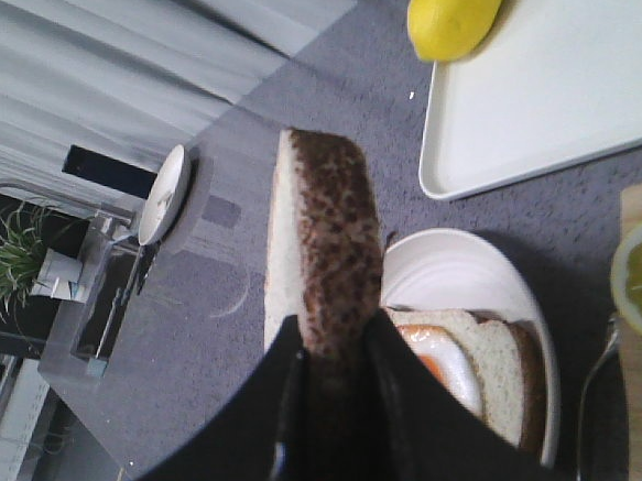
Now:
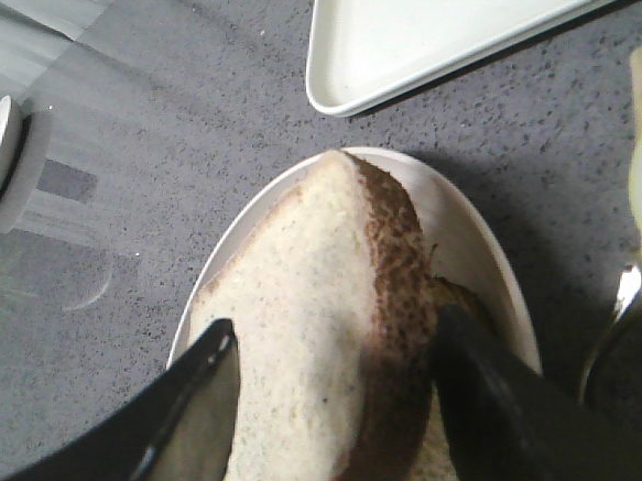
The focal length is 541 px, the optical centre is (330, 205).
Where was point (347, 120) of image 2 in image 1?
[448, 202]
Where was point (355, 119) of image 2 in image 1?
[453, 202]
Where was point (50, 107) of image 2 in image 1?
[213, 154]
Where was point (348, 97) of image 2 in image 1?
[449, 187]
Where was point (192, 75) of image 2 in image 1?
hidden
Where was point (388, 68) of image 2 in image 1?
[478, 168]
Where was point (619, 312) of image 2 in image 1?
[605, 349]
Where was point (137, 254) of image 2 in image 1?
hidden
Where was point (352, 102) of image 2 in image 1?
[452, 193]
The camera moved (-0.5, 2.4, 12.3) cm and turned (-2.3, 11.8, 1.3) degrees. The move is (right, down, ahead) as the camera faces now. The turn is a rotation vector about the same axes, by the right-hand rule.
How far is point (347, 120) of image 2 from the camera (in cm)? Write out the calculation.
Same point in image 1: (448, 202)
Lens distortion: small
Without the rotation = (448, 202) rotated by (2.3, -11.8, -1.3) degrees = (334, 179)
Disparity in y = 179 - 120 = 59 px
Pixels from centre = 179 - 205 = -26 px
Depth = (focal length * move down - pixels from centre * move ahead) / disparity = (541 * 2.4 - (-26) * 12.3) / 59 = (1298.4 - (-319.8)) / 59 = 1618.2 / 59 = 27.4 cm
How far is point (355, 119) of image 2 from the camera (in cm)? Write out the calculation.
Same point in image 1: (453, 202)
Lens distortion: small
Without the rotation = (453, 202) rotated by (2.3, -11.8, -1.3) degrees = (339, 179)
Disparity in y = 179 - 119 = 60 px
Pixels from centre = 179 - 205 = -26 px
Depth = (focal length * move down - pixels from centre * move ahead) / disparity = (541 * 2.4 - (-26) * 12.3) / 60 = (1298.4 - (-319.8)) / 60 = 1618.2 / 60 = 27.0 cm
